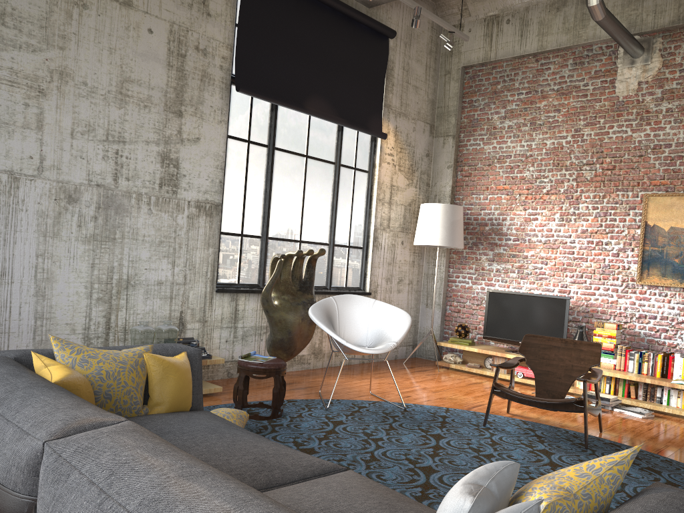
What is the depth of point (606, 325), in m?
6.996
